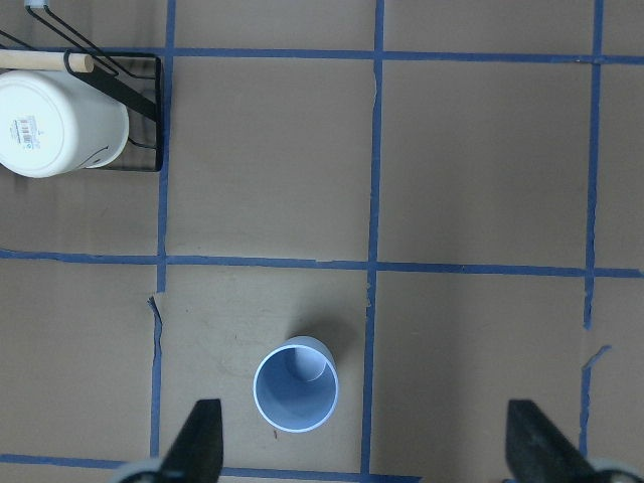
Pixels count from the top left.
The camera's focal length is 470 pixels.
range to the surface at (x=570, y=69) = 20.6 inches
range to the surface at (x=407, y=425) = 20.7 inches
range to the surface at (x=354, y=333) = 20.9 inches
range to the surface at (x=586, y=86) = 20.5 inches
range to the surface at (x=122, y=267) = 21.2 inches
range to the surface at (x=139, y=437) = 21.2 inches
